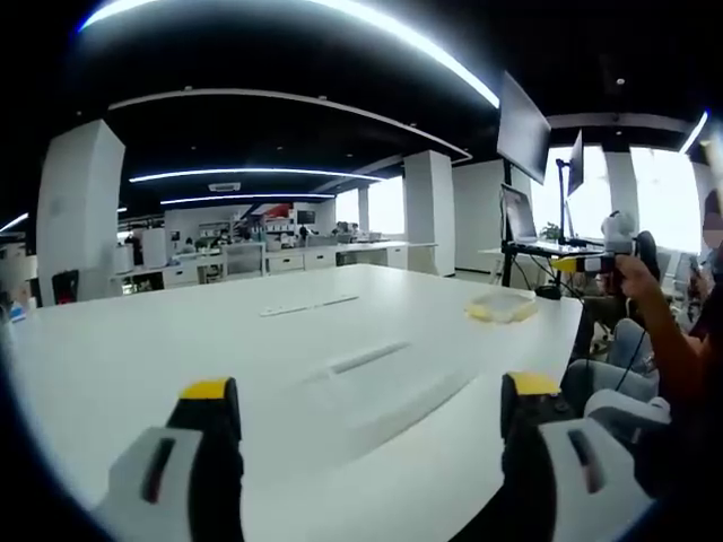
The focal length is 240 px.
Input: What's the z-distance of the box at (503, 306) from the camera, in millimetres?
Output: 520
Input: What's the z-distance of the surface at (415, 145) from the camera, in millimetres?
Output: 4226
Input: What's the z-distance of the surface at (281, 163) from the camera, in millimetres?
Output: 4523
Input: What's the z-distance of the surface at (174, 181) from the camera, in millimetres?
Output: 3796
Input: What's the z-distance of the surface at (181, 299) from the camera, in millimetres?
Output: 671
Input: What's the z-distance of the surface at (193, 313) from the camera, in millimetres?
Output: 538
